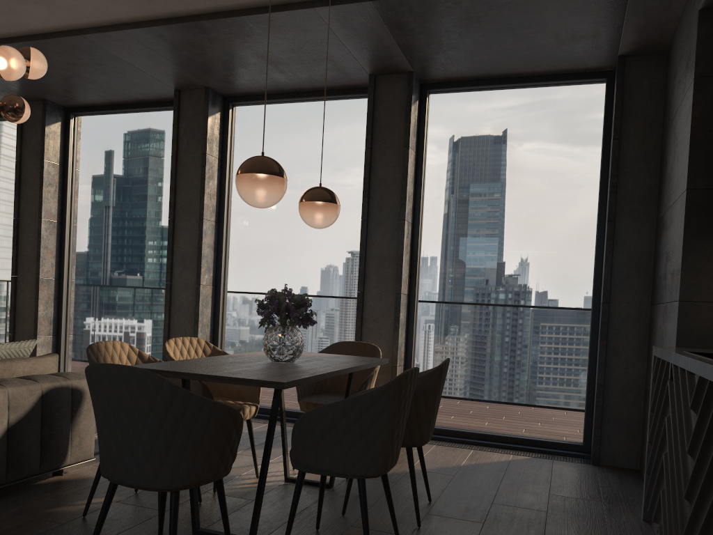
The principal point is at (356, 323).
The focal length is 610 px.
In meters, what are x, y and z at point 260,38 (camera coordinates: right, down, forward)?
(-0.70, -2.10, 4.52)

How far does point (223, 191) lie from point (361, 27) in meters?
2.21

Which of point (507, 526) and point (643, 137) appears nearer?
point (507, 526)

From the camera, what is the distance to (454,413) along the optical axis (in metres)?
5.20

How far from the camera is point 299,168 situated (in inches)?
222

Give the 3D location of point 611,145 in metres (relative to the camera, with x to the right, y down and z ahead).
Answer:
(1.90, -1.33, 4.57)

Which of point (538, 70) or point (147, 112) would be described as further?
point (147, 112)

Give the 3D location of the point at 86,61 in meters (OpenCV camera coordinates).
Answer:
(-2.26, -2.20, 5.15)

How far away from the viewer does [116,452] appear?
7.21 feet

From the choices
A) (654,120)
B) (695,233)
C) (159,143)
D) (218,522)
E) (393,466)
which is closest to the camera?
(393,466)

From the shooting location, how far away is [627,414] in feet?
14.8

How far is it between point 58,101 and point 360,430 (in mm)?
5601

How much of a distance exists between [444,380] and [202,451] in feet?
4.65

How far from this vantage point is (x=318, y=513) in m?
2.92

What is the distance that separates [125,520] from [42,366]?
4.02ft

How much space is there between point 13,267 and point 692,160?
20.4 ft

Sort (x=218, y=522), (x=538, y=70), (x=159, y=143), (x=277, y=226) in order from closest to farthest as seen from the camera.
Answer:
(x=218, y=522), (x=538, y=70), (x=277, y=226), (x=159, y=143)

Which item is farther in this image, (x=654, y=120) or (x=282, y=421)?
(x=654, y=120)

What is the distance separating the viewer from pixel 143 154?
621 cm

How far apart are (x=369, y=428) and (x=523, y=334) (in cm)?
290

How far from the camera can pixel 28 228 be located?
636 centimetres

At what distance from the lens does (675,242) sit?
3.57 metres

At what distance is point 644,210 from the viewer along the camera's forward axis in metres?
4.46
